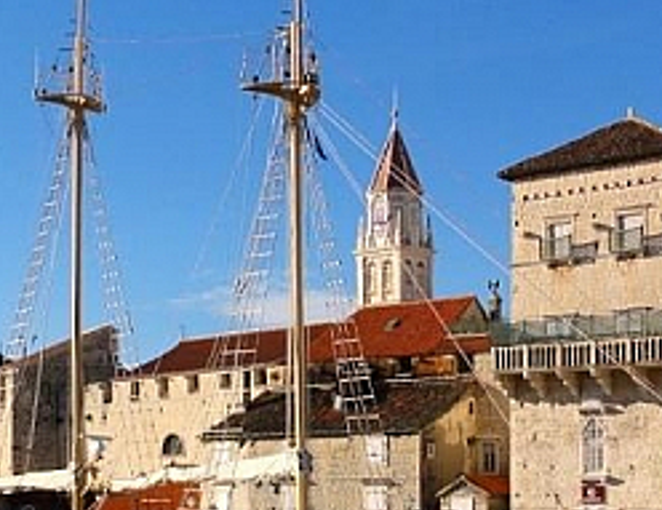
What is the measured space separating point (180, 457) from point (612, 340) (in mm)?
27008

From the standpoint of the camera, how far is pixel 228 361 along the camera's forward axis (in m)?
62.7

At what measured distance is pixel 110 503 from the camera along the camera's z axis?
204 feet

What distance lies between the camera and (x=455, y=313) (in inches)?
2357

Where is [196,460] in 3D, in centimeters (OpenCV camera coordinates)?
(-585, 892, 6177)

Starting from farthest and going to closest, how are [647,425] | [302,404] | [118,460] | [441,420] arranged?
[118,460] → [441,420] → [647,425] → [302,404]

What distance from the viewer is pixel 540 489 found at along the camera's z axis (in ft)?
141

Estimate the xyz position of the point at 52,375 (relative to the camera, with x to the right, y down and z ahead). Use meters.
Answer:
(-14.58, 6.28, 74.37)

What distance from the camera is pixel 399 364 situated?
54.9 m

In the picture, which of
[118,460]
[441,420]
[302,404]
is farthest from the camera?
[118,460]

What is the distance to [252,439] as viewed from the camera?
5262cm

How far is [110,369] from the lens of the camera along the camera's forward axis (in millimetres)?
75374

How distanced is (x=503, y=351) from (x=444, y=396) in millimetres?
6890

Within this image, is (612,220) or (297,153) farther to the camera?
(612,220)

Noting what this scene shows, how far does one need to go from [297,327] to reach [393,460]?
21.2 m

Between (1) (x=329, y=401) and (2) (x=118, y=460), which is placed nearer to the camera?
(1) (x=329, y=401)

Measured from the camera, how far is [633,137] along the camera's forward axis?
139 ft

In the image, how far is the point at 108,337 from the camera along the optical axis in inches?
2976

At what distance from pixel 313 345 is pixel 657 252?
2349 centimetres

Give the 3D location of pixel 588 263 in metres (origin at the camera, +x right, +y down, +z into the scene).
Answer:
(7.54, 0.26, 42.54)

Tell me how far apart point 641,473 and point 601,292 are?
5.38 m

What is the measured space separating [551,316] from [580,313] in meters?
0.91

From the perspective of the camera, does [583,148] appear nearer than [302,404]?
No
